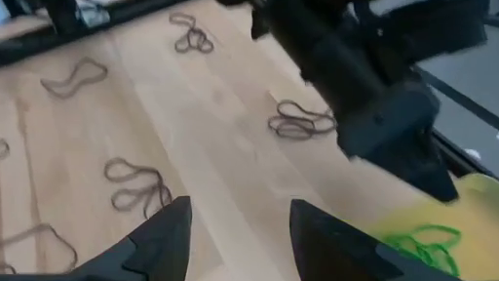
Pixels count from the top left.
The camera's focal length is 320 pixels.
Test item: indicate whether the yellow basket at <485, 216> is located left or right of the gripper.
right

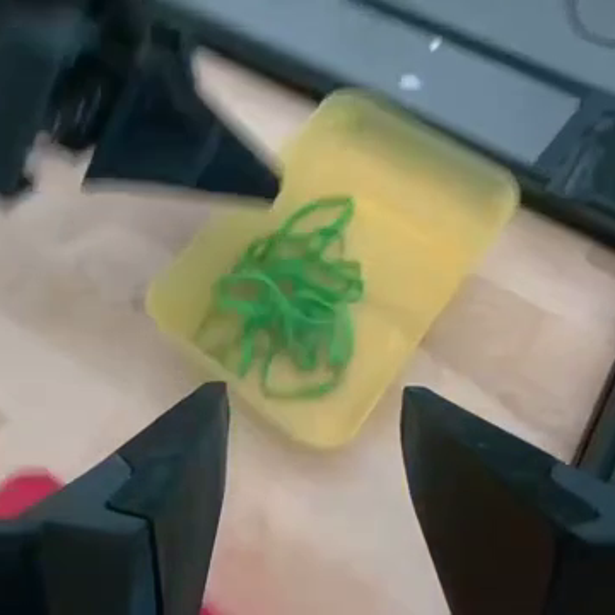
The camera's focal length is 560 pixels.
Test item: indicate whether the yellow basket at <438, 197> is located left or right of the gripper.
right

